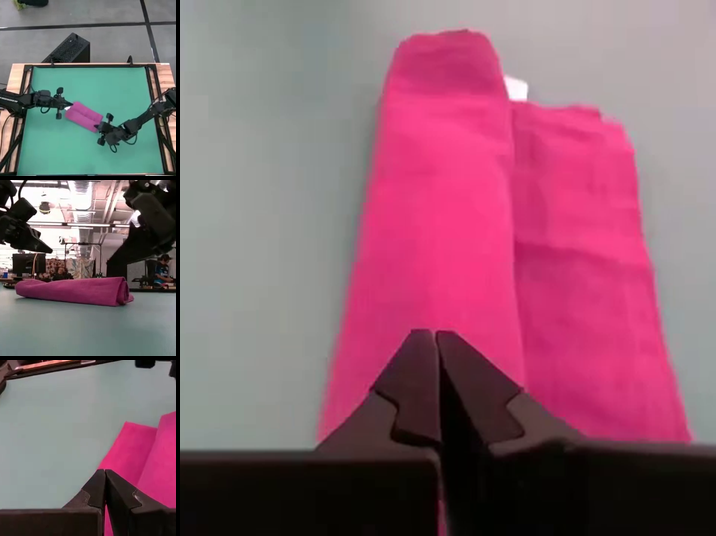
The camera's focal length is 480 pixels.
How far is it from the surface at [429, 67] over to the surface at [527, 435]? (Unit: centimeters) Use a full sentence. In the real scene, the surface at [429, 67] and the surface at [527, 435] are separated by 22.4 cm, point to point.
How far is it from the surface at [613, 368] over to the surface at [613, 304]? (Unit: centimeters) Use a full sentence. In the real scene, the surface at [613, 368] and the surface at [613, 304] are separated by 3.0 cm, point to point.
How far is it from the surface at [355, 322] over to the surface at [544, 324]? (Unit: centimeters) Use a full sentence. In the real scene, the surface at [355, 322] and the surface at [544, 324] are separated by 7.9 cm, point to point.
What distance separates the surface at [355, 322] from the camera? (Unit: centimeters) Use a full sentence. In this image, the depth of the surface at [355, 322] is roughly 18.4 cm.
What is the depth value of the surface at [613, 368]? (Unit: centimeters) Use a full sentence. The distance between the lens and the surface at [613, 368] is 20.4 cm.
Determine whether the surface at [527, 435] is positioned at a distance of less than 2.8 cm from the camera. No.
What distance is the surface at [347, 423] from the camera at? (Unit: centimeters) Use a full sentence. Seen from the camera, the surface at [347, 423] lies at a depth of 6.4 cm.
